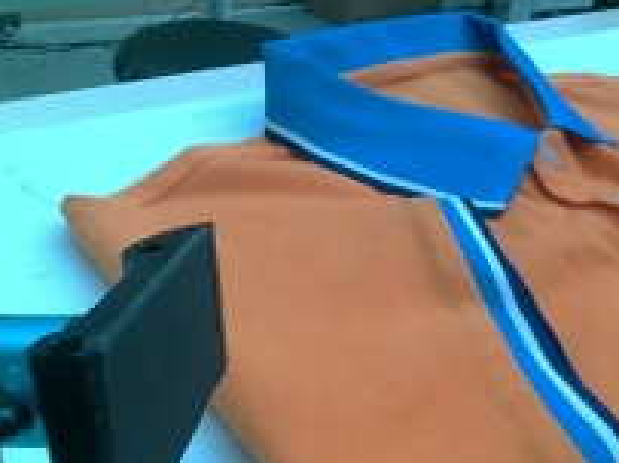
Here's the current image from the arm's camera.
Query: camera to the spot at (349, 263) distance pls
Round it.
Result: 0.24 m
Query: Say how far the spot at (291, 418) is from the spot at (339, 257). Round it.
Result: 0.08 m
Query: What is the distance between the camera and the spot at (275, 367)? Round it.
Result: 0.20 m
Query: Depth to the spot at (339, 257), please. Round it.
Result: 0.25 m
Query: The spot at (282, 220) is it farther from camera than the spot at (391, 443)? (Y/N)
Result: Y
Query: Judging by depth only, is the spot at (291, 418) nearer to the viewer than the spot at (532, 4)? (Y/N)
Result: Y
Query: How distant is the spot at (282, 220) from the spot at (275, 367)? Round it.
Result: 0.08 m
